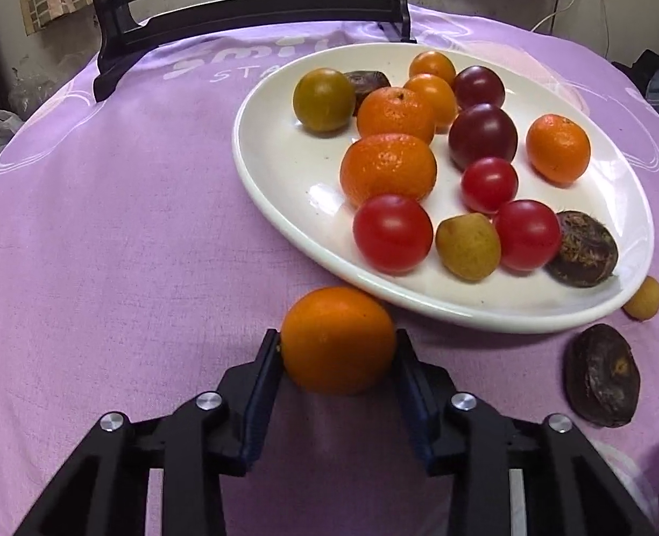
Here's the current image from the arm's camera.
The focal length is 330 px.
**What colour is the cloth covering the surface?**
Light purple

**What distance separates the white oval plate @ [282, 155] from the loose orange @ [338, 339]?**
11.4 centimetres.

**Which sits in front relative to the camera, the dark brown fruit @ [600, 374] or the white oval plate @ [282, 155]?**
The dark brown fruit.

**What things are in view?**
A plate, assorted small fruits, dark brown wrinkled pieces, a cloth, a black frame and gripper jaws

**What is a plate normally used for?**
Holding or serving food

